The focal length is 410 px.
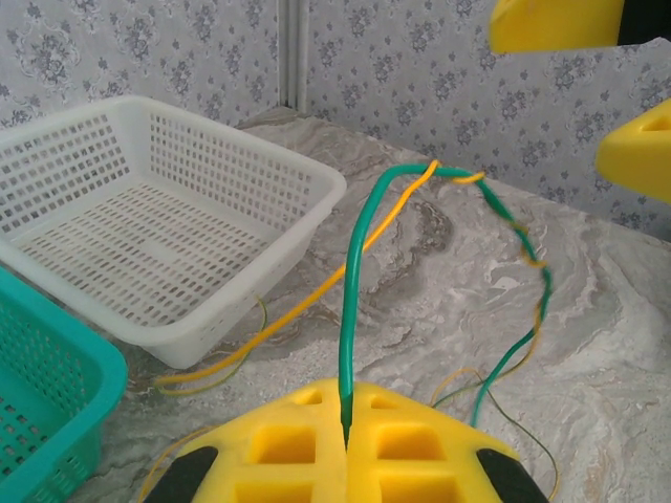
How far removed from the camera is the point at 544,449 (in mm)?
322

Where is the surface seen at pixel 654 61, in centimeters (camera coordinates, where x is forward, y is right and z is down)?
(53.2, 41.1, -25.0)

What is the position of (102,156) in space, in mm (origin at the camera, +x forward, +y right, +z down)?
(515, -301, -121)

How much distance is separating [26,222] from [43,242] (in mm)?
32

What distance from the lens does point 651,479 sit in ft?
1.08

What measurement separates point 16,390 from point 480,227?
1.730 ft

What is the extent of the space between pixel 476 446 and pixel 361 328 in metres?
0.35

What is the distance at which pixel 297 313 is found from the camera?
42.1 cm

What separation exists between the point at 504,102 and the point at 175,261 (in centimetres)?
54.8

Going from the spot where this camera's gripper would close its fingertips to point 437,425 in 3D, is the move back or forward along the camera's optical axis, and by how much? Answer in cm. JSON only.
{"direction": "back", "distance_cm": 2.3}

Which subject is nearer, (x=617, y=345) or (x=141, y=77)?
(x=617, y=345)

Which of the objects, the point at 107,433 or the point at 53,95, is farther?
the point at 53,95

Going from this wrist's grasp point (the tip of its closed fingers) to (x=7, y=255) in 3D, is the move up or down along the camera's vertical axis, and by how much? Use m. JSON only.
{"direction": "up", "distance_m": 0.033}

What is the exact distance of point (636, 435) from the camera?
0.35 metres

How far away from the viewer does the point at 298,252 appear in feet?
1.42

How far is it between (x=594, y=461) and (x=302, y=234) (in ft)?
1.01

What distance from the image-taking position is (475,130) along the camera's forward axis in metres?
0.70

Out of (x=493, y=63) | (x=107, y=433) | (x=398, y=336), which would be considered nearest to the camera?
(x=107, y=433)

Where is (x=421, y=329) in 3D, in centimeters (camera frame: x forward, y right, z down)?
(42.1, 8.3, 7.9)

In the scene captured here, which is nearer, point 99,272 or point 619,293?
point 99,272

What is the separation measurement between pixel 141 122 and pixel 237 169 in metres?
0.16

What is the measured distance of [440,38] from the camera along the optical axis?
0.65 metres

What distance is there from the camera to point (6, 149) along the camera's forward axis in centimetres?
42.8

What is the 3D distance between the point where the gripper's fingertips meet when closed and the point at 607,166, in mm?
100

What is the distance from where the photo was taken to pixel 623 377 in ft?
1.30

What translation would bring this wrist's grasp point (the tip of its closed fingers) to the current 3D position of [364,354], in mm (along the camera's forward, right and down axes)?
(299, 21, 63)

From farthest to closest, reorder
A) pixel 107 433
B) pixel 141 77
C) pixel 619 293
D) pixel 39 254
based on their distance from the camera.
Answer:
pixel 141 77 → pixel 619 293 → pixel 39 254 → pixel 107 433
